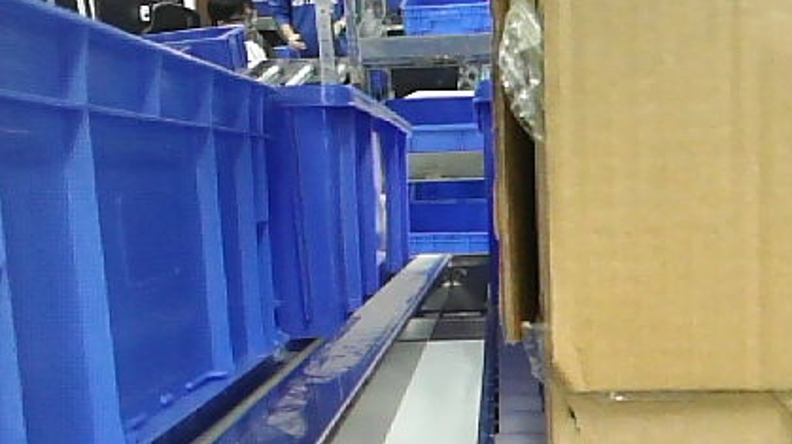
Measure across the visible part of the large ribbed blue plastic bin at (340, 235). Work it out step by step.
Real size ≈ 16.6 cm
Edges: (335, 85), (344, 319)
Apparent size = √((344 − 335)² + (319 − 85)²) = 234 px
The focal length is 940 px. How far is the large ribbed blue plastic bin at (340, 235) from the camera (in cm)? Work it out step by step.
Distance from the camera = focal length × real size ÷ apparent size = 940 × 16.6 ÷ 234 = 66.7 cm
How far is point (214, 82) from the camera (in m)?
0.482
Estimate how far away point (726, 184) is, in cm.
27.6
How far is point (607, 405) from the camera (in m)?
0.306
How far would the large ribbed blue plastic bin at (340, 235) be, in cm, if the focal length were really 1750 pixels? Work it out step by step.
Distance from the camera = focal length × real size ÷ apparent size = 1750 × 16.6 ÷ 234 = 124.1 cm
